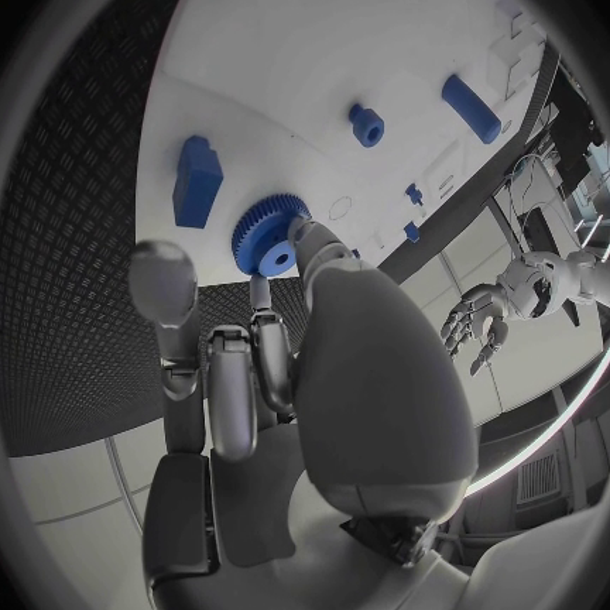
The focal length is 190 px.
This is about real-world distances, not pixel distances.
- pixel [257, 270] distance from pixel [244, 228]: 38 mm
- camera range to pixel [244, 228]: 111 mm
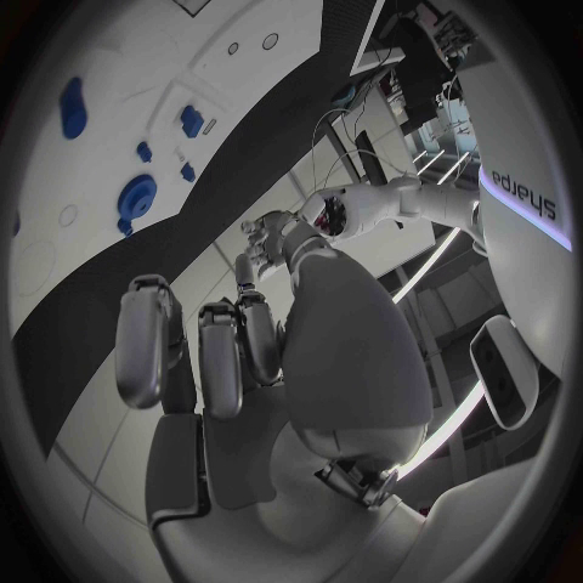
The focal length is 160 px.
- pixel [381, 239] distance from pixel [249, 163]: 1363 mm
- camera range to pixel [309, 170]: 1243 mm
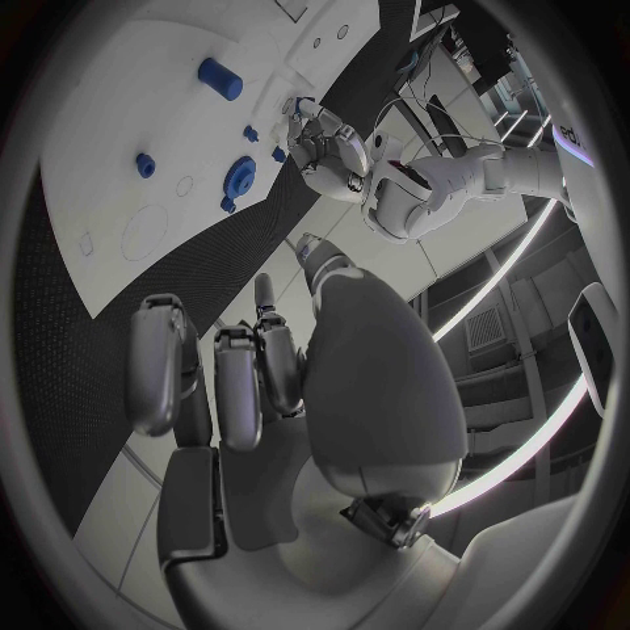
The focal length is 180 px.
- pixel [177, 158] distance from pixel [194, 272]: 256 mm
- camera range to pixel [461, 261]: 1185 mm
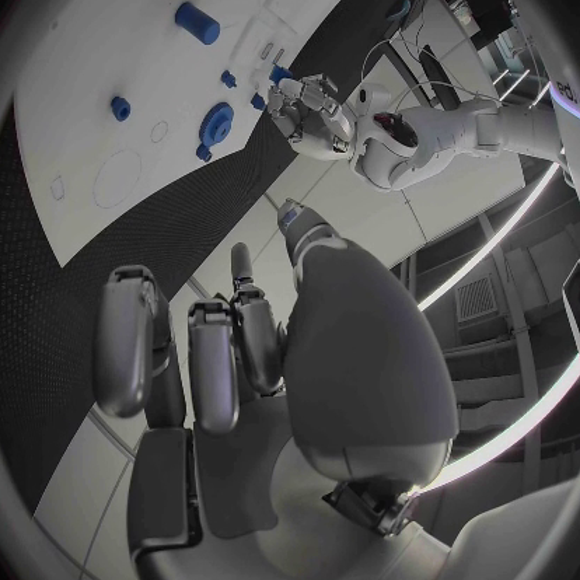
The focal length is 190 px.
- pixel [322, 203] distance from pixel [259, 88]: 1357 mm
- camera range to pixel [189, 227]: 475 mm
